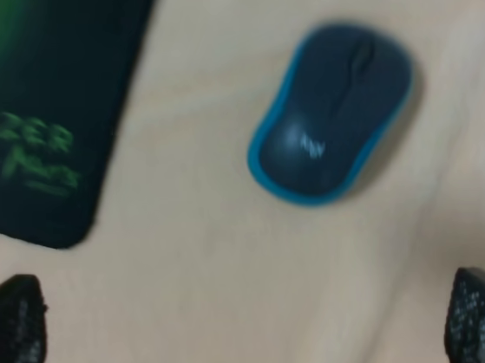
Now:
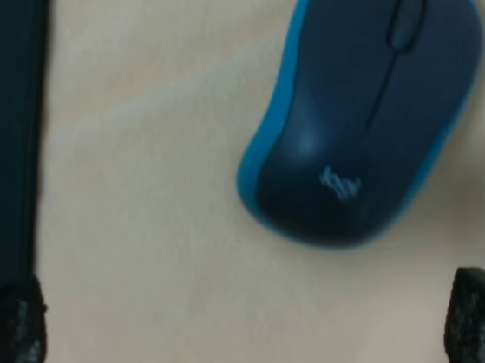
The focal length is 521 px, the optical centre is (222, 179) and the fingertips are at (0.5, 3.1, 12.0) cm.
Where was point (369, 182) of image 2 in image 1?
[330, 149]
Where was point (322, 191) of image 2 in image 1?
[300, 151]
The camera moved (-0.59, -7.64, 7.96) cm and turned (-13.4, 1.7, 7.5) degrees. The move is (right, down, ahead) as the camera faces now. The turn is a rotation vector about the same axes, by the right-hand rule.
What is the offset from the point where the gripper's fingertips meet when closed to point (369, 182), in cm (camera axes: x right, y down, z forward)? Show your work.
Same point in image 1: (330, 149)
Lens distortion: small
Corrected for the turn = (330, 149) rotated by (13.4, -1.7, -7.5) degrees = (305, 10)
Disparity in y = 10 - 182 = -172 px
Pixels from centre = 10 - 179 = -169 px
Depth = (focal length * move down - pixels from centre * move ahead) / disparity = (521 * (-7.64) - (-169) * 7.96) / (-172) = (-3980.44 - (-1345.24)) / (-172) = -2635.2 / (-172) = 15.3 cm
Right of the camera = (x - centre x) * depth / focal length = (369 - 222) * 15.3 / 521 = 4.3 cm
Down from the camera = (y - centre y) * depth / focal length = (182 - 179) * 15.3 / 521 = 0.1 cm
Offset = (right, down, depth) - fingertips = (4.3, 0.1, 15.3) - (0.5, 3.1, 12.0) = (3.8, -3.0, 3.3) cm
Between the fingers? no
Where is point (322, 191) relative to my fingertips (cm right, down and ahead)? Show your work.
Same point in image 1: (300, 151)
Lens distortion: small
Corrected for the turn = (300, 151) rotated by (13.4, -1.7, -7.5) degrees = (275, 16)
Disparity in y = 16 - 191 = -175 px
Pixels from centre = 16 - 179 = -163 px
Depth = (focal length * move down - pixels from centre * move ahead) / disparity = (521 * (-7.64) - (-163) * 7.96) / (-175) = (-3980.44 - (-1297.48)) / (-175) = -2682.96 / (-175) = 15.3 cm
Right of the camera = (x - centre x) * depth / focal length = (322 - 222) * 15.3 / 521 = 2.9 cm
Down from the camera = (y - centre y) * depth / focal length = (191 - 179) * 15.3 / 521 = 0.4 cm
Offset = (right, down, depth) - fingertips = (2.9, 0.4, 15.3) - (0.5, 3.1, 12.0) = (2.4, -2.7, 3.3) cm
Between the fingers? no
